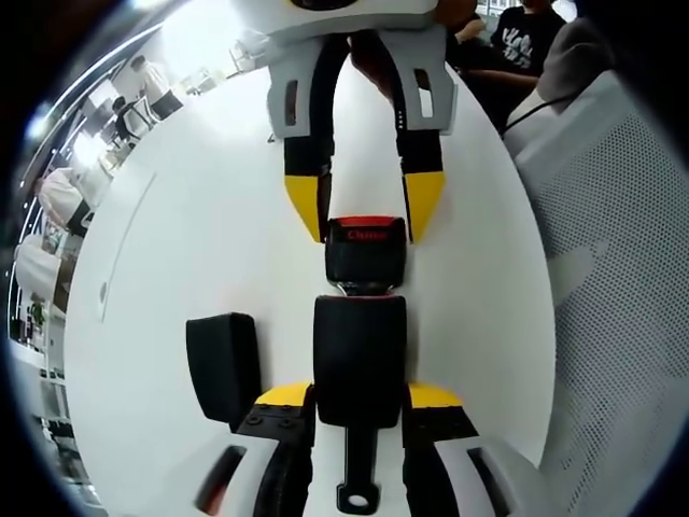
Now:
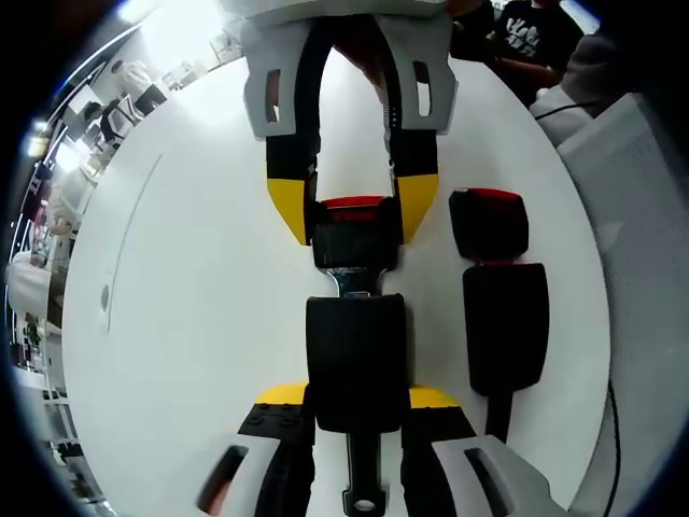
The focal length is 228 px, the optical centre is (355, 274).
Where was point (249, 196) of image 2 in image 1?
[196, 224]
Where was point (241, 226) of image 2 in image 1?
[187, 248]
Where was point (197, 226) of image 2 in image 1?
[164, 244]
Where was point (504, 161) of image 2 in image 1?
hidden
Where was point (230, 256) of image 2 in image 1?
[178, 270]
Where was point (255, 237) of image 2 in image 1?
[193, 257]
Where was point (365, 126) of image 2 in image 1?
hidden
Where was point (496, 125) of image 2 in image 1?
hidden
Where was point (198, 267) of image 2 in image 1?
[160, 276]
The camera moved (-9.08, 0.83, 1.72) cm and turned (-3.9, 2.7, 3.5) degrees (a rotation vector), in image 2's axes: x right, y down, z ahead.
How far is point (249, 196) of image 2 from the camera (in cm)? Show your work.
Match in image 1: (196, 224)
Lens distortion: too large to triangulate
Depth by eye: about 16.1 cm
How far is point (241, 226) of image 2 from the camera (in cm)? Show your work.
Match in image 1: (187, 248)
Lens distortion: too large to triangulate
Depth by eye: about 15.4 cm
